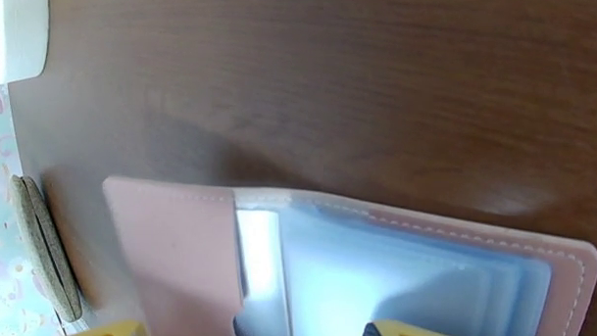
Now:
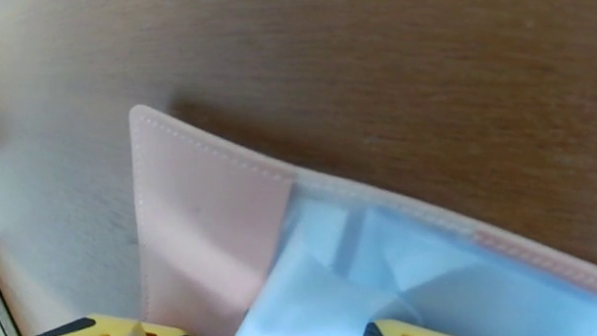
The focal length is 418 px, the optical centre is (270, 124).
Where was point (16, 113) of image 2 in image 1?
[93, 7]
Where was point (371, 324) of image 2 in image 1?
on the gripper
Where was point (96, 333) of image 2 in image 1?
on the gripper
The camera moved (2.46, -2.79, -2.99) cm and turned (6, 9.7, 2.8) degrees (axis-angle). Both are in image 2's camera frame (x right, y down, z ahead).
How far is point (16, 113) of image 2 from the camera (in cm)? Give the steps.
Same point in image 1: (93, 7)
Lens distortion: too large to triangulate
Depth ≈ 20.3 cm
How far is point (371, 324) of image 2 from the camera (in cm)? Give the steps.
Same point in image 1: it moves with the camera, so can't triangulate
Depth ≈ 8.7 cm
